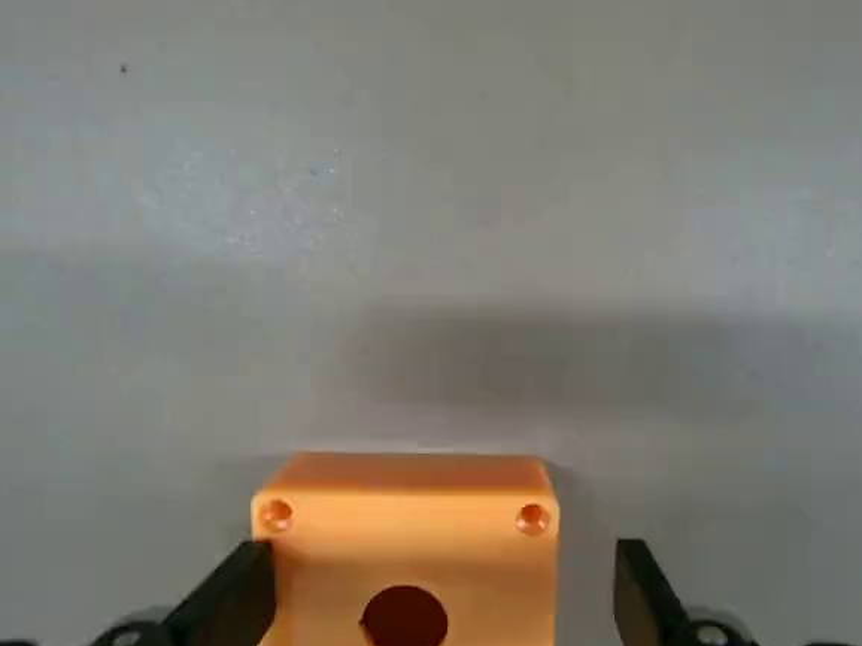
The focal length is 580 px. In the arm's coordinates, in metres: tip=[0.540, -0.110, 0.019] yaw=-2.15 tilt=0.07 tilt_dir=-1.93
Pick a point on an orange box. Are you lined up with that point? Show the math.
Orange box: pixel (415, 560)
Going straight down, the gripper lands at: (449, 548)
Offset right in the image ≈ -0.008 m
Offset up in the image ≈ 0.002 m
Image right, in the arm's axes = (cos(yaw), sin(yaw)) = (cos(-2.15), sin(-2.15)) = (-0.547, -0.837)
Image up, in the arm's axes = (-sin(yaw), cos(yaw)) = (0.837, -0.547)
Move = offset right · image right + offset up · image up = -0.008 · (-0.547, -0.837) + 0.002 · (0.837, -0.547) = (0.006, 0.006) m
New position = tip + move = (0.540, -0.110) + (0.006, 0.006) = (0.546, -0.104) m
Length of the move = √(0.006² + 0.006²) = 0.008 m
Lined up (within 0.02 m)? 0.008 < 0.02, so yes
